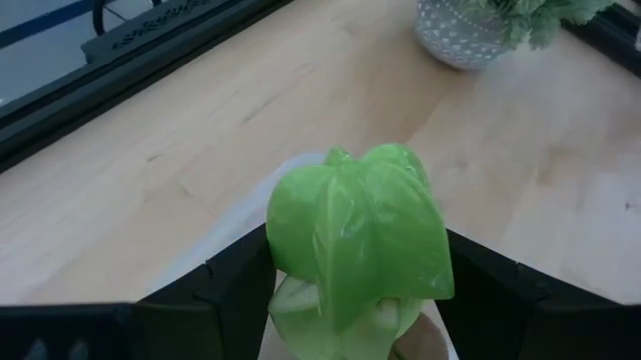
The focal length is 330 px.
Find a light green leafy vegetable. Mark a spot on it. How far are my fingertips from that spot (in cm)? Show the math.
Where the fingertips would meet: pixel (353, 239), depth ≈ 11.0 cm
Light green leafy vegetable: pixel (357, 240), depth ≈ 7.7 cm
Ahead = object depth - fingertip depth = 7.7 - 11.0 = -3.3 cm
Right of the fingertips ≈ -0.2 cm
Down from the fingertips ≈ -0.5 cm
Distance = √(ahead² + right² + down²) = √((-3.3)² + (-0.2)² + (-0.5)²) = 3.3 cm
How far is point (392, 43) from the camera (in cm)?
28.6
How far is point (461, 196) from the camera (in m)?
0.232
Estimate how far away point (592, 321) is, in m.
0.046
